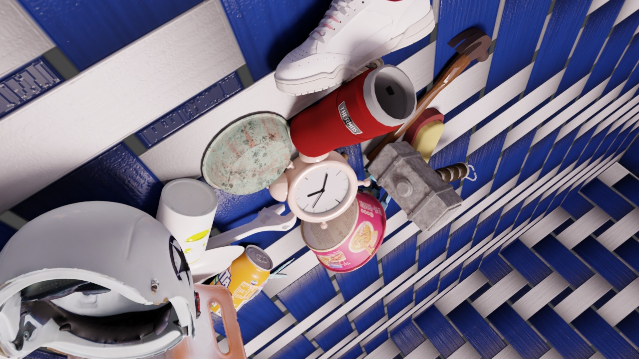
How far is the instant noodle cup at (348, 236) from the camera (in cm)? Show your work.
Edges: (306, 246), (383, 207)
Real size across the view ~ 17.1 cm
Size in pixels = sqrt((383 - 306)**2 + (246 - 207)**2) = 86 px
Focal length ~ 460 px
Depth = focal length * real size / size in pixels = 460 * 17.1 / 86 = 91.5 cm
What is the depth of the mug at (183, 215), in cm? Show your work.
Edges: (189, 178), (190, 264)
Real size across the view ~ 12.7 cm
Size in pixels = sqrt((190 - 189)**2 + (264 - 178)**2) = 86 px
Depth = focal length * real size / size in pixels = 460 * 12.7 / 86 = 67.9 cm
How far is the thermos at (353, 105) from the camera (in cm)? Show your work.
Edges: (297, 149), (411, 82)
Real size across the view ~ 18.9 cm
Size in pixels = sqrt((411 - 297)**2 + (149 - 82)**2) = 132 px
Depth = focal length * real size / size in pixels = 460 * 18.9 / 132 = 65.9 cm
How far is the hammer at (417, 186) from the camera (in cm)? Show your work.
Edges: (382, 148), (456, 211)
Real size across the view ~ 20.8 cm
Size in pixels = sqrt((456 - 382)**2 + (211 - 148)**2) = 97 px
Depth = focal length * real size / size in pixels = 460 * 20.8 / 97 = 98.6 cm
